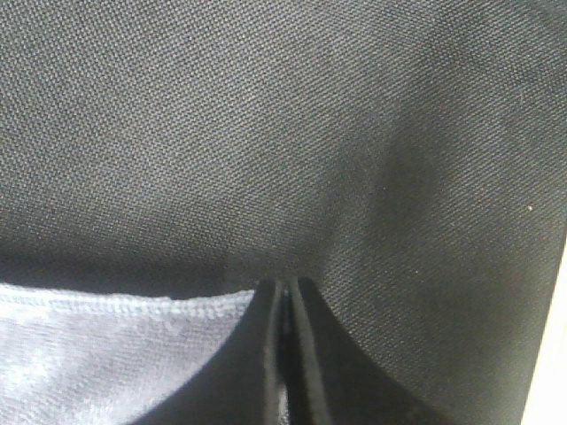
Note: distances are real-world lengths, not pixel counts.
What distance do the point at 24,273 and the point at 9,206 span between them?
0.073 feet

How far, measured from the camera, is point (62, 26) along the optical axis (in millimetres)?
146

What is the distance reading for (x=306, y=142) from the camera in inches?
6.24

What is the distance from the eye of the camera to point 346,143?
16.1 cm

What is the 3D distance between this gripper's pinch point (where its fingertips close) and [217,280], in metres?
0.04

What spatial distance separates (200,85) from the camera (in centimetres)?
15.3

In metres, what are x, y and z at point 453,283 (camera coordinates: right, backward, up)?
(0.063, -0.166, -0.032)

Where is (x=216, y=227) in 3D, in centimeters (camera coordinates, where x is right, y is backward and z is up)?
(-2.3, -15.4, -1.1)

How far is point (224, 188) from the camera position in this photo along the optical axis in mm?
155

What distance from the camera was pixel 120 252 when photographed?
150mm

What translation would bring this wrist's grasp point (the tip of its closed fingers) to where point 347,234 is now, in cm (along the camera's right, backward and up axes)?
(2.3, -4.1, 1.8)

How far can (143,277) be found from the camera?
15.2cm

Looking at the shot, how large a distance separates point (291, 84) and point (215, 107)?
0.03m

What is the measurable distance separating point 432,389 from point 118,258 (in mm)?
123

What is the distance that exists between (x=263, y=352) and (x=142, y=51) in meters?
0.11

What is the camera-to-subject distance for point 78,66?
5.79 inches

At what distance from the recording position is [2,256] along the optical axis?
146mm

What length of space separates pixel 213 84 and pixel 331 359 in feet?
0.35

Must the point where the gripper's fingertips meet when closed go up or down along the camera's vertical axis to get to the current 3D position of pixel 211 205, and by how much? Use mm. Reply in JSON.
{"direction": "up", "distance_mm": 28}

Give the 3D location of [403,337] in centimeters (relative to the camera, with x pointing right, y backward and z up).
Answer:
(4.4, -16.3, -5.2)

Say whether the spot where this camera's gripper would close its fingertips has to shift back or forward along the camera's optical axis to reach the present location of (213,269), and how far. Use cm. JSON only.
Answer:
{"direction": "forward", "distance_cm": 3.4}

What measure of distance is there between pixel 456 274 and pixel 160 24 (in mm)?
138
